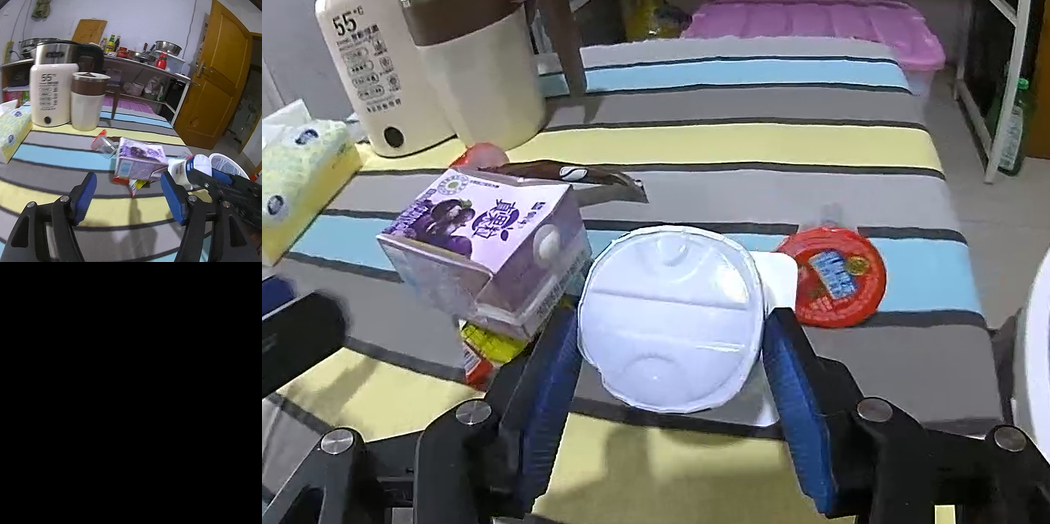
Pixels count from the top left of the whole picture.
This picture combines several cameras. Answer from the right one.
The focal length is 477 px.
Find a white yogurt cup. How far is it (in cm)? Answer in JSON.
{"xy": [673, 324], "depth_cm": 10.8}
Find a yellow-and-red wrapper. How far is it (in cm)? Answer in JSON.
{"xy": [483, 348], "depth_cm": 18.0}
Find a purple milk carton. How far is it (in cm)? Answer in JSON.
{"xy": [495, 248], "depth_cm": 15.1}
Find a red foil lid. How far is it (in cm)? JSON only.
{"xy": [835, 274], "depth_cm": 17.2}
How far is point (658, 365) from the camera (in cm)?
10.6
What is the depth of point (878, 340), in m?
0.173
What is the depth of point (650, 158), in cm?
29.8
